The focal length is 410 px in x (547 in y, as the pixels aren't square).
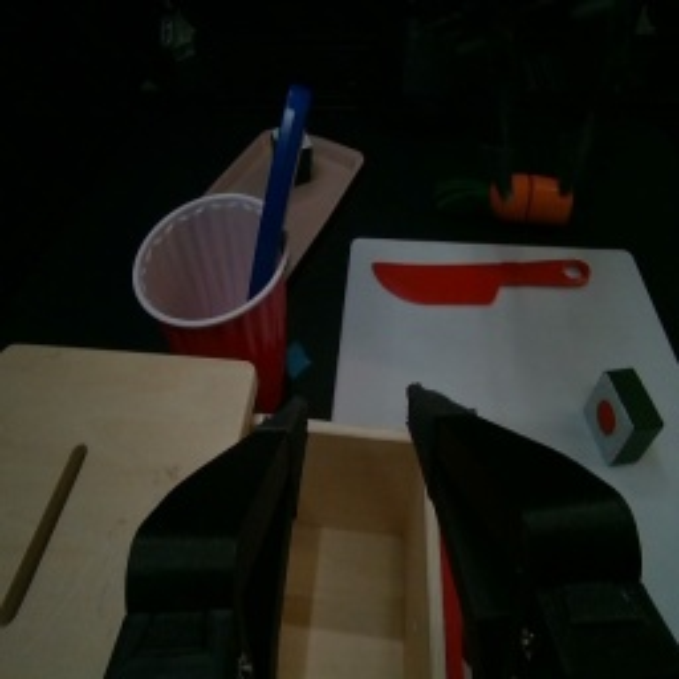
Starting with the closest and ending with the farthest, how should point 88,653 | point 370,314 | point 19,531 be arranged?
1. point 88,653
2. point 19,531
3. point 370,314

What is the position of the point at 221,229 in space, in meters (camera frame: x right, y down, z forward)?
(-0.083, -0.062, 0.285)

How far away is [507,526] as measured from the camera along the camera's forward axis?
0.077 metres

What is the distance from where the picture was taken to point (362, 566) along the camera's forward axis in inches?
9.42

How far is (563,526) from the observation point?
0.071 meters

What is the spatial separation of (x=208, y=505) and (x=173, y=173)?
0.474m

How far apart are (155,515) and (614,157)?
54.5cm

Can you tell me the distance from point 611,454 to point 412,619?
167 mm

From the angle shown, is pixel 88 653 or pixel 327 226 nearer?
pixel 88 653

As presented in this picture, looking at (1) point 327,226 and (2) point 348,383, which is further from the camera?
(1) point 327,226

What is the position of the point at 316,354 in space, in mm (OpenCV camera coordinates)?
(-19, 4, 332)

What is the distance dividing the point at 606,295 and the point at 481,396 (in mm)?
145

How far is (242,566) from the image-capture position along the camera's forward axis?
0.075 m

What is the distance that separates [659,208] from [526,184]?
15.1 centimetres

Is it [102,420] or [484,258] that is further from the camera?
[484,258]

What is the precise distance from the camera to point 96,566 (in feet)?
0.494

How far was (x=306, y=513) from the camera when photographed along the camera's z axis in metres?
0.242

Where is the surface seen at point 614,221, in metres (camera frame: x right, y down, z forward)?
(0.270, -0.093, 0.399)

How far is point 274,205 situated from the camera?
0.738 feet

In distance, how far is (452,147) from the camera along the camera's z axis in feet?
1.587

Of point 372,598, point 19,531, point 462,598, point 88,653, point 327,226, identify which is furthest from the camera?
point 327,226

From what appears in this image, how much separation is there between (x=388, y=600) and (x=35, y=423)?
19.0 centimetres

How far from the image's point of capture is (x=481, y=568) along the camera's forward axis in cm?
10.5
